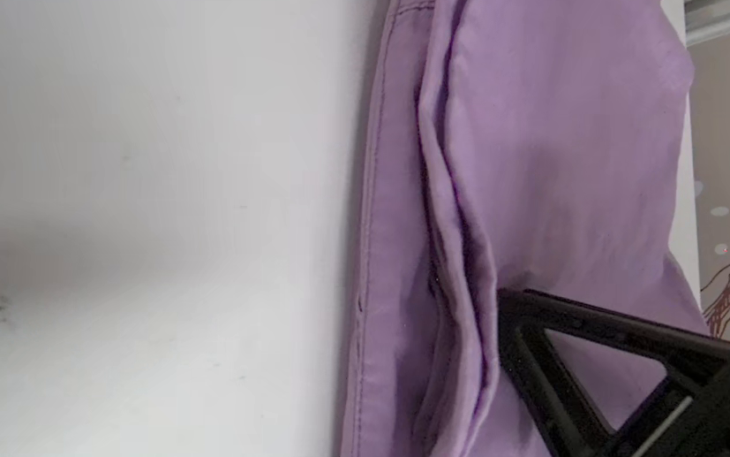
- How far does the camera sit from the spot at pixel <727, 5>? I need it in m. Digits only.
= 0.582
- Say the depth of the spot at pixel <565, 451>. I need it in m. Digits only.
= 0.187
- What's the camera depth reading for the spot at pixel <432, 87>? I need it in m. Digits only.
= 0.202
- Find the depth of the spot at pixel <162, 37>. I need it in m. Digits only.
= 0.150
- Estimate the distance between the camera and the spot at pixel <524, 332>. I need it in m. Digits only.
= 0.208
